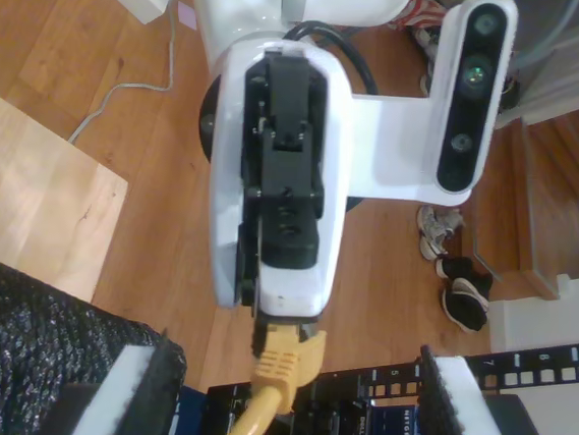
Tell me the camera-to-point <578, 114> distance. Around 12.1 ft.
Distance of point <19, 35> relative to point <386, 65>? Around 6.3 ft.
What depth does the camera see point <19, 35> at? Around 5.2 ft.
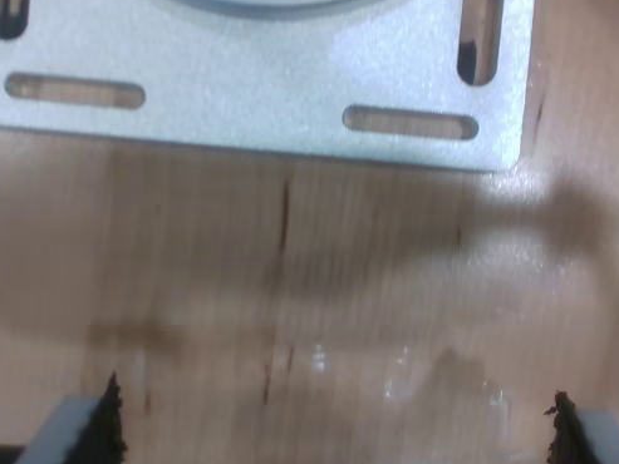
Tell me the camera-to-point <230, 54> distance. Around 0.6 ft.
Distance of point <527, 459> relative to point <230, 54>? Around 0.4 ft.
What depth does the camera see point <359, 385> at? Around 0.6 ft.
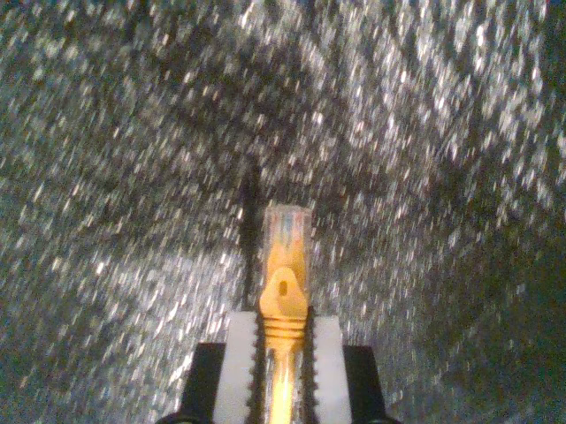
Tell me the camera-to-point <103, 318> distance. Around 0.6 ft.
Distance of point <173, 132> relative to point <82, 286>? Around 0.2 ft.
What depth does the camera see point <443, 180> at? Around 0.6 ft.
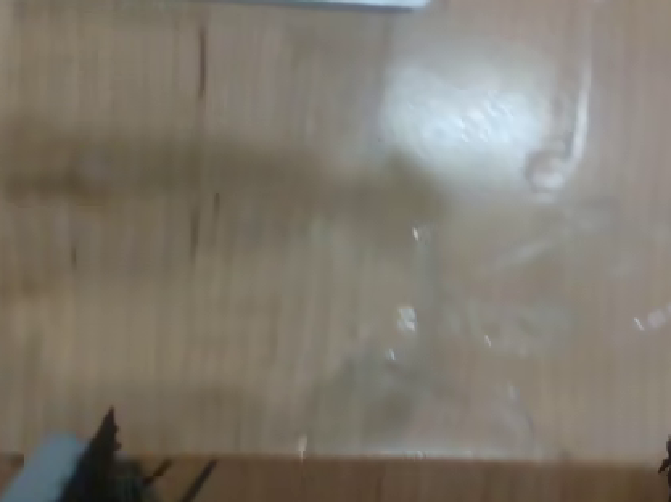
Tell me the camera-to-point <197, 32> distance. Around 0.8 ft.
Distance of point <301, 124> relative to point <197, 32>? Around 0.1 ft.
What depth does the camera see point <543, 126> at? Around 0.8 ft.
